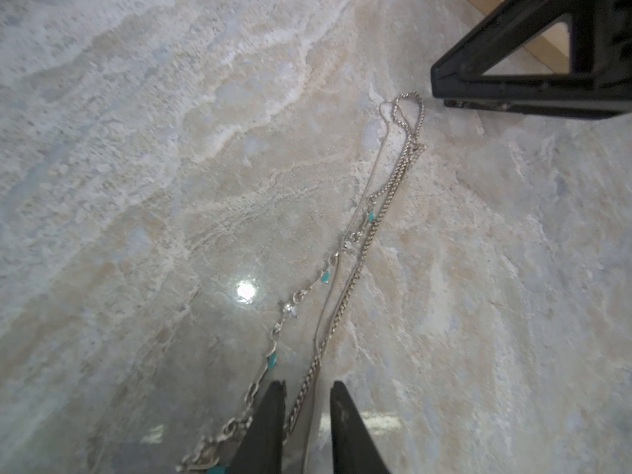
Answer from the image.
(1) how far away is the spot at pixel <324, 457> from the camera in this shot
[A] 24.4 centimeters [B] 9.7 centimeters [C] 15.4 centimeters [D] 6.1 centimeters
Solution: B
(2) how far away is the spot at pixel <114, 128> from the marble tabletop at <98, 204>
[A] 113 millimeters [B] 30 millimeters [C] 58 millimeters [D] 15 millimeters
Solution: B
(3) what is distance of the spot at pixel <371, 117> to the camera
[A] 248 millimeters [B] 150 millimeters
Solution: B
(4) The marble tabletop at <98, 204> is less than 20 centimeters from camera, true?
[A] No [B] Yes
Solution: B
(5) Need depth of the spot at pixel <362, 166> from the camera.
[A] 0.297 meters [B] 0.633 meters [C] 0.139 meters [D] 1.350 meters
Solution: C
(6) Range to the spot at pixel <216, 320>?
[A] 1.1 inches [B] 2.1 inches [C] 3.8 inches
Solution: C
